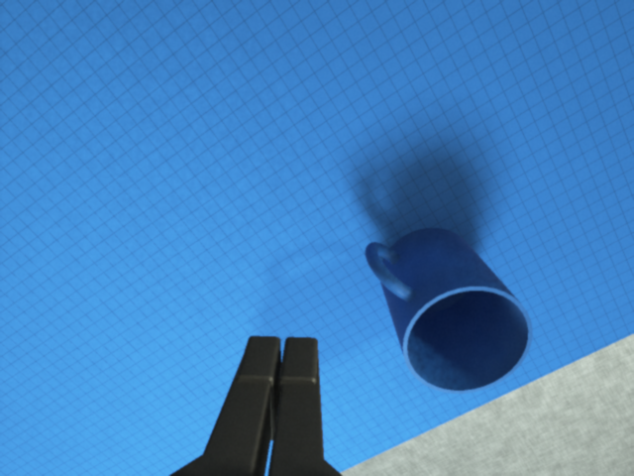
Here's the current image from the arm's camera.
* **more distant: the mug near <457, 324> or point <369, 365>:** Point <369, 365>.
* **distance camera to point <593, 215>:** 373 mm.
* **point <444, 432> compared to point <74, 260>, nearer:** Point <74, 260>.
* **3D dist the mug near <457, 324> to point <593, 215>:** 157 mm.
